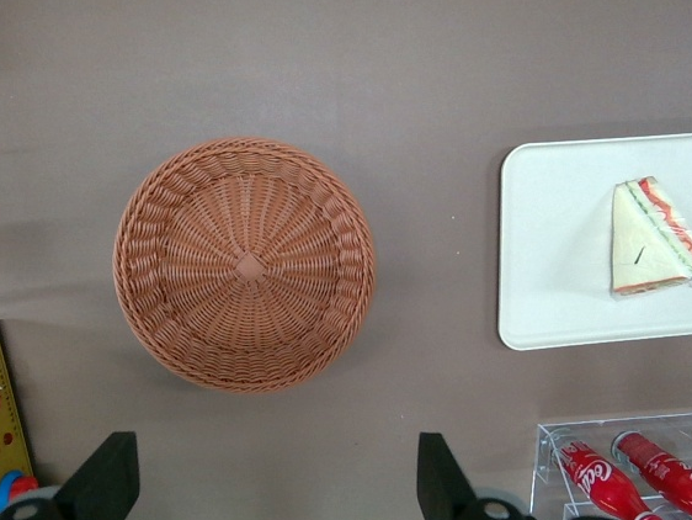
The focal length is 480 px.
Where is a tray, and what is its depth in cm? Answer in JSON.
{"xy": [558, 302], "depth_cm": 63.2}
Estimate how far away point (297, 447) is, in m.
0.653
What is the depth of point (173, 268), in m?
0.576
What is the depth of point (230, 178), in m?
0.559
